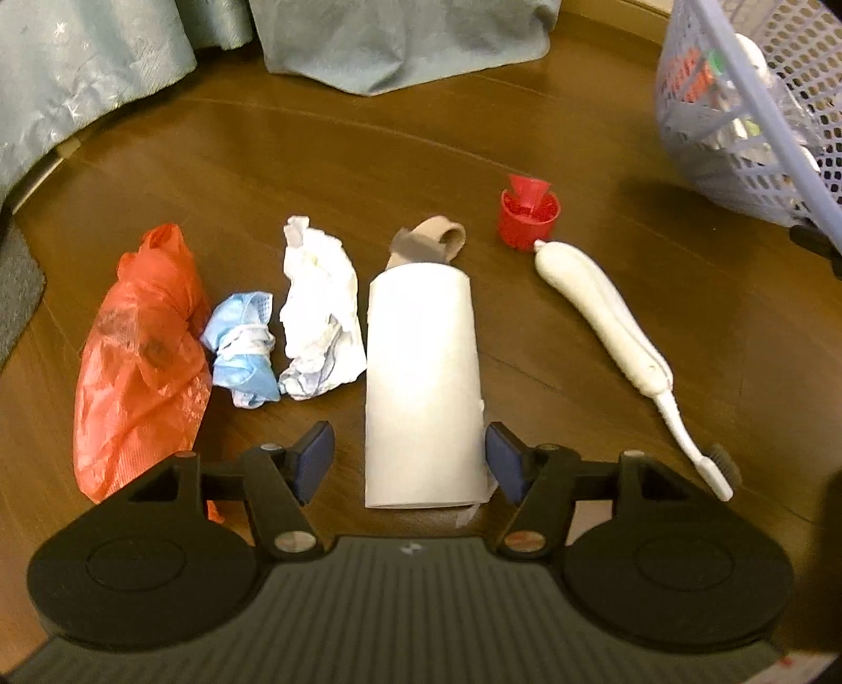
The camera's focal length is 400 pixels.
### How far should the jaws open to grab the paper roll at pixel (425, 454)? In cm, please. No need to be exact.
4 cm

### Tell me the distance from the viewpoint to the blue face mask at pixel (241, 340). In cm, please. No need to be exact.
15 cm

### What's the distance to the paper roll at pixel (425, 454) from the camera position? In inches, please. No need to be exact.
5 in

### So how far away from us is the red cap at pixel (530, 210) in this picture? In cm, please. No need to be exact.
20 cm

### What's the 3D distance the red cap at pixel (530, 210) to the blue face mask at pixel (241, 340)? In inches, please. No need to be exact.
6 in

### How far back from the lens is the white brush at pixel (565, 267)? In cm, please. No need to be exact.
20 cm

